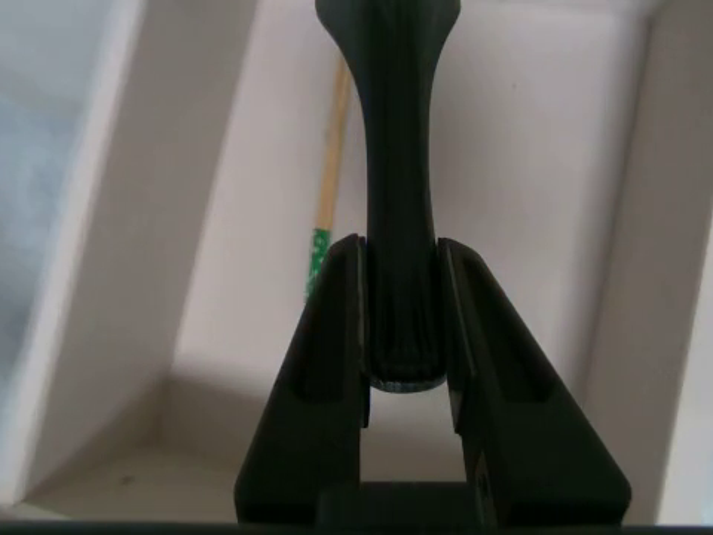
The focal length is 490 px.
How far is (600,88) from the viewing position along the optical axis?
36.6 centimetres

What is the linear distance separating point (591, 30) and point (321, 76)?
0.700 ft

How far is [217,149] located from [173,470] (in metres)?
0.257

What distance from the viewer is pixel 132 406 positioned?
1.205 ft

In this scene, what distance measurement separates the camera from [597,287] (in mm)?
364

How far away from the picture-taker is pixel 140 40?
285 millimetres

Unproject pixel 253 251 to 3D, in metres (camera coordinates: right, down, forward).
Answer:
(-0.087, -0.013, 0.409)

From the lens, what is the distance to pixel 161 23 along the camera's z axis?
0.980ft

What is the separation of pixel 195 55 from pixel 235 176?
101 mm

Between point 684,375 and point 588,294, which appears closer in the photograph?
point 684,375

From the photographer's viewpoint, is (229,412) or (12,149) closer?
(229,412)

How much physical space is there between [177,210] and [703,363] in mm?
346

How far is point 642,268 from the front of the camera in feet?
1.016

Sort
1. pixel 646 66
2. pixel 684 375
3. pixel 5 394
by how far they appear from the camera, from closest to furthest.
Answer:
1. pixel 684 375
2. pixel 646 66
3. pixel 5 394

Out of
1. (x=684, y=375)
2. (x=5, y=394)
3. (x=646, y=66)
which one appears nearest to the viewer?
(x=684, y=375)

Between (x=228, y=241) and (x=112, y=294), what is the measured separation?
11.5 centimetres

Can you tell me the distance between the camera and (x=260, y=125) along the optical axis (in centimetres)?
41.0

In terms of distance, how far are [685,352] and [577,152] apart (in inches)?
7.39

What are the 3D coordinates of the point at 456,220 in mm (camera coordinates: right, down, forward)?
(80, -38, 386)

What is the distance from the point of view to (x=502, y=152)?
38.4cm

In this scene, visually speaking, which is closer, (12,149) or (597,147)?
(597,147)

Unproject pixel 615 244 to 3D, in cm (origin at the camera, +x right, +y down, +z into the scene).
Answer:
(19.5, -1.7, 35.9)

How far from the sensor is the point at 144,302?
0.352 meters
